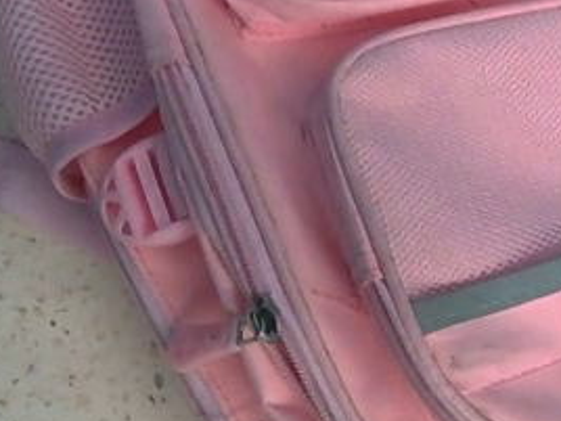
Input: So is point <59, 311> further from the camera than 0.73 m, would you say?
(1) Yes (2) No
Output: 2
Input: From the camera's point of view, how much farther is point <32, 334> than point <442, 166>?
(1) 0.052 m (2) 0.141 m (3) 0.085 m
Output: 1
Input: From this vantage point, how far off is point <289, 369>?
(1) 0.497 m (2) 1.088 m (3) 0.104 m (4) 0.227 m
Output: 4
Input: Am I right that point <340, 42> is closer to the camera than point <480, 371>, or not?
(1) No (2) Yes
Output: 1
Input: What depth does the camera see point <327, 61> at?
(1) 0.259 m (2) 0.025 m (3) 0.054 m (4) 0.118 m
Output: 1
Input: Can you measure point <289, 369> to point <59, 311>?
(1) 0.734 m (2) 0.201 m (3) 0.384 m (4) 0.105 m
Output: 4
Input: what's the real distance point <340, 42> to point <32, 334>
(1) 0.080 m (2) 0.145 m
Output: 2
